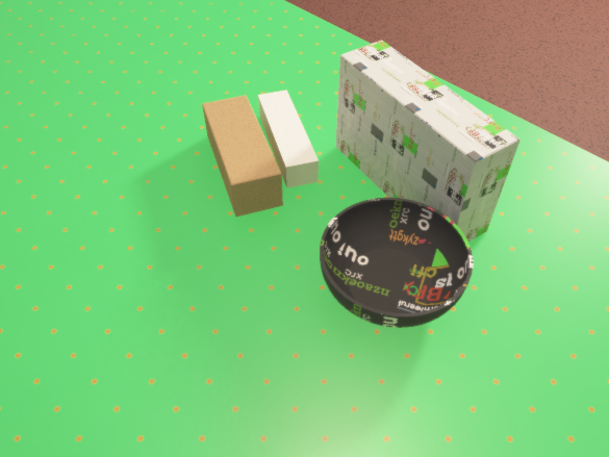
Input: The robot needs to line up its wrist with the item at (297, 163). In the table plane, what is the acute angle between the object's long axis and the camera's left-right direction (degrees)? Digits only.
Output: 74
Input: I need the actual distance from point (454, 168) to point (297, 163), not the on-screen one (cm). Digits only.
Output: 13.7
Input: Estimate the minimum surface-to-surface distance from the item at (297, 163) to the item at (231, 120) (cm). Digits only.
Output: 0.9
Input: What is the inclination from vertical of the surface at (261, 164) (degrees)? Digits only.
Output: 90
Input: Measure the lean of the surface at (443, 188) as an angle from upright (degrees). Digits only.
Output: 0
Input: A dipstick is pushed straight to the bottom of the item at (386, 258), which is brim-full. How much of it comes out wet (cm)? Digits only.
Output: 3.4
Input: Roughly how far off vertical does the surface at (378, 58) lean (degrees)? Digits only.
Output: 90
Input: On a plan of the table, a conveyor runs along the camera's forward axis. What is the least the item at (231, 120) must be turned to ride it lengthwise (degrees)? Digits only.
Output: 18
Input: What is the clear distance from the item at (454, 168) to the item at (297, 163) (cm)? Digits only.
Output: 2.9
